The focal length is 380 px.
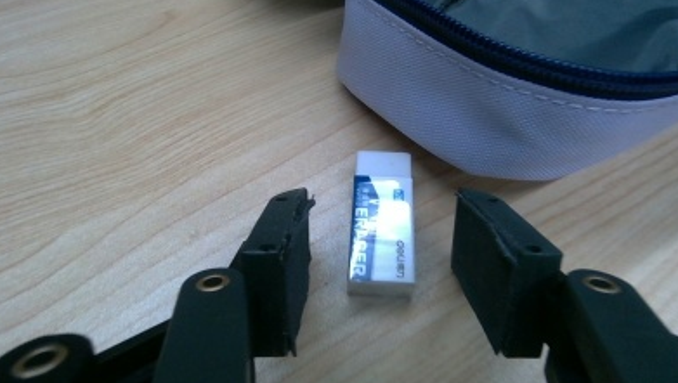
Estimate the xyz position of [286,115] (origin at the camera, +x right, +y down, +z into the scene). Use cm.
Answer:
(-1.9, -2.8, 14.1)

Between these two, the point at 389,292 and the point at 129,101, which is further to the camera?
the point at 129,101

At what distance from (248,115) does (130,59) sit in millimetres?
62

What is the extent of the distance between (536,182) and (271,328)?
0.099 meters

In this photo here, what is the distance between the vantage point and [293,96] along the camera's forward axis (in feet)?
0.482

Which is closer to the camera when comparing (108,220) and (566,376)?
(566,376)

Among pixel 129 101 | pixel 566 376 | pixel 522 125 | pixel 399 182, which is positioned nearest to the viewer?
pixel 566 376

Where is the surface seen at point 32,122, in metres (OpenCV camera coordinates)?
(-0.114, -0.026, 0.141)

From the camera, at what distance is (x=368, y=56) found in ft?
0.383

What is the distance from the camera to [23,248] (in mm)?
114

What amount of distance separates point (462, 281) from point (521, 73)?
0.054 meters

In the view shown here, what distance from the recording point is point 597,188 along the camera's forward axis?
123 mm

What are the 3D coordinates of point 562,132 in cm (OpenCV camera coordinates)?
(5.2, -1.4, 8.6)

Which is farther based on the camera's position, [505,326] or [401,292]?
[401,292]

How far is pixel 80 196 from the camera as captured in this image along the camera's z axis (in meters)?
0.123

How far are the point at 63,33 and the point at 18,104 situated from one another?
0.143 feet

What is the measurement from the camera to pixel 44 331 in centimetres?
10.1

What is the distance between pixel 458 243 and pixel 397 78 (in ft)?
0.164

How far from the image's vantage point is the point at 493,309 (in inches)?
2.90

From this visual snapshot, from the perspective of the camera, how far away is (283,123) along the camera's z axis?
0.139m

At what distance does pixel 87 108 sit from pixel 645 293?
197 mm

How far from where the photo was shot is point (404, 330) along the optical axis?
0.100 metres

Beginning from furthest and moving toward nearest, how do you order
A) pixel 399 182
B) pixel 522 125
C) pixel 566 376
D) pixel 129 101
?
pixel 129 101 → pixel 399 182 → pixel 522 125 → pixel 566 376
